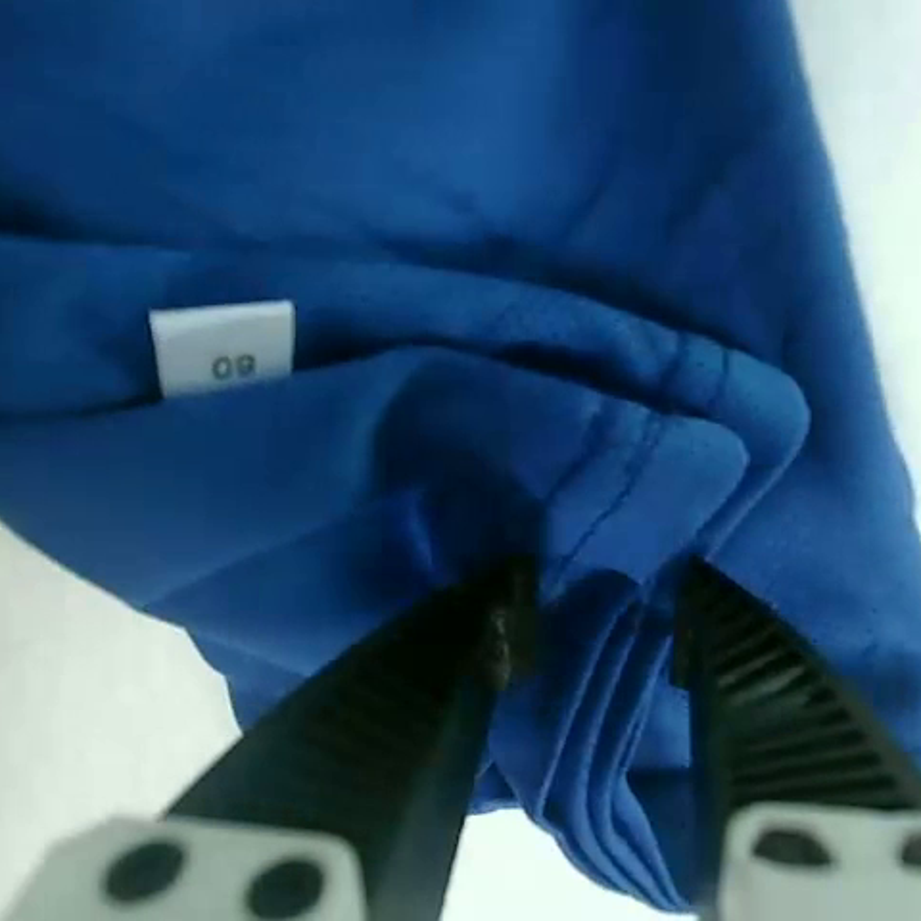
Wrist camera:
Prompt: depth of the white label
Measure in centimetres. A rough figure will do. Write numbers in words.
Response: thirteen centimetres

